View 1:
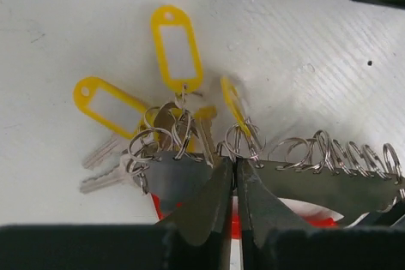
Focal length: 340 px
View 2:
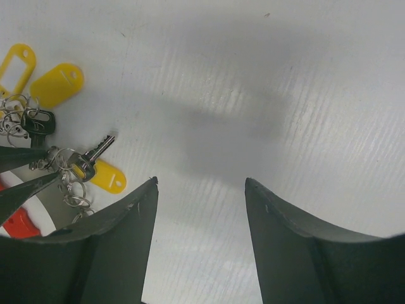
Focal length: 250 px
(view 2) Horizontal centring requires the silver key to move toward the right.
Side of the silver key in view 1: left.
